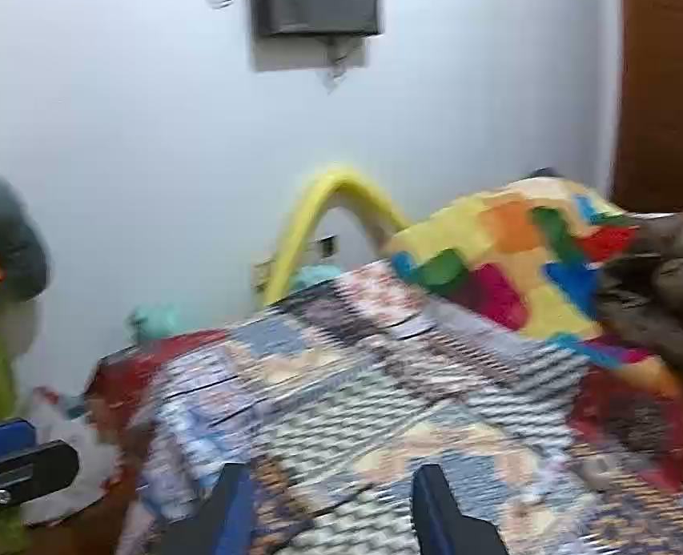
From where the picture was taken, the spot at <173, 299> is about 1.360 m away.
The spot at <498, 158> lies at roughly 2.060 m from the camera.
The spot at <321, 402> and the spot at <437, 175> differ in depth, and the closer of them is the spot at <321, 402>.
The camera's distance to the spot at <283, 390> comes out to 0.614 m.
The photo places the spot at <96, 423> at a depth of 0.763 m.
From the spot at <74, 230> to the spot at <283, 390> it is 0.835 m.
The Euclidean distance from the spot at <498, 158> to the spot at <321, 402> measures 1.756 m.
